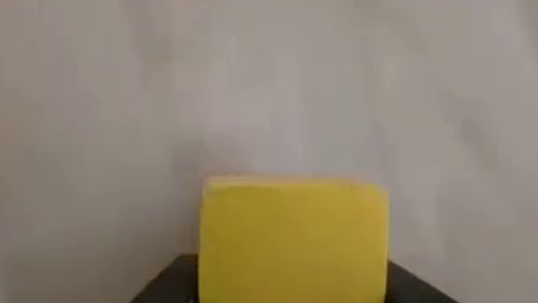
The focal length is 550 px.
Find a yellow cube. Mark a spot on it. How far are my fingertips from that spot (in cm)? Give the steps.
Where the fingertips would meet: at (286, 273), depth ~ 10.9 cm
Yellow cube: at (291, 231), depth ~ 8.7 cm
Forward = object depth - fingertip depth = 8.7 - 10.9 = -2.2 cm
Right of the fingertips ~ -0.1 cm
Down from the fingertips ~ -1.0 cm
Straight-line distance = sqrt(forward**2 + right**2 + down**2) = sqrt((-2.2)**2 + (-0.1)**2 + (-1.0)**2) = 2.4 cm
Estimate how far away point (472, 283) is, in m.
0.126
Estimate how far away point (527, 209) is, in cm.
12.9
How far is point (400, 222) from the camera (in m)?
0.127
